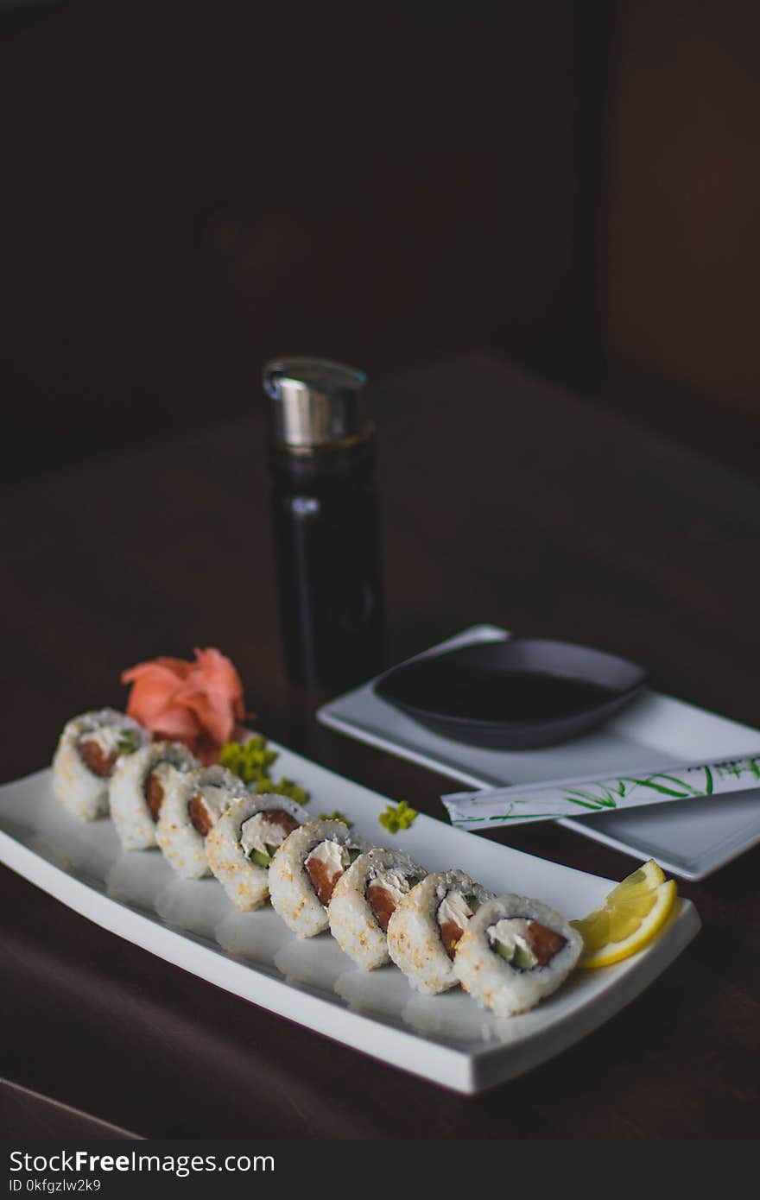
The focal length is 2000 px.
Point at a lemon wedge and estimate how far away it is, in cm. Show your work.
Location: (627, 917)
Edge pixels: (579, 966), (664, 876)
Span in pixels = √((664 - 579)² + (966 - 876)²) = 124 px
True span ≈ 4.3 cm
Distance from the camera = focal length · true span / span in pixels = 2000 · 4.3 / 124 = 69.4 cm
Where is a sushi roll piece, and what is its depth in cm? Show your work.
Location: (516, 954)
Edge pixels: (462, 987), (566, 922)
Span in pixels = √((566 - 462)² + (987 - 922)²) = 123 px
True span ≈ 4.2 cm
Distance from the camera = focal length · true span / span in pixels = 2000 · 4.2 / 123 = 68.3 cm
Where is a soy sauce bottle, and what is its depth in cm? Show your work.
Location: (325, 523)
Edge pixels: (313, 360), (336, 689)
Span in pixels = √((336 - 313)² + (689 - 360)²) = 330 px
True span ≈ 14.3 cm
Distance from the camera = focal length · true span / span in pixels = 2000 · 14.3 / 330 = 86.7 cm
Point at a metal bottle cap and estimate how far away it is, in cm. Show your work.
Location: (316, 403)
Edge pixels: (263, 378), (371, 431)
Span in pixels = √((371 - 263)² + (431 - 378)²) = 120 px
True span ≈ 5.1 cm
Distance from the camera = focal length · true span / span in pixels = 2000 · 5.1 / 120 = 85.0 cm
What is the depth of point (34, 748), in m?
0.868
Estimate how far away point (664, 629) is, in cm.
92.5
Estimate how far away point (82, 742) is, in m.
0.811
